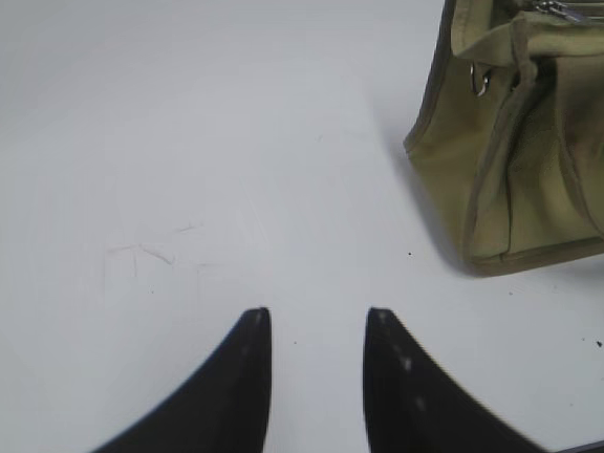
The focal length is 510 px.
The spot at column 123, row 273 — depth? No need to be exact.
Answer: Approximately 428 mm.
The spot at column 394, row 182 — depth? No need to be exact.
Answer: Approximately 481 mm.
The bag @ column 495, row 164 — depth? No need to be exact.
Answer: Approximately 349 mm.
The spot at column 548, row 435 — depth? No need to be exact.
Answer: Approximately 334 mm.
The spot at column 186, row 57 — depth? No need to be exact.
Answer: Approximately 629 mm.
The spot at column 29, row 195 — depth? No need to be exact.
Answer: Approximately 488 mm.
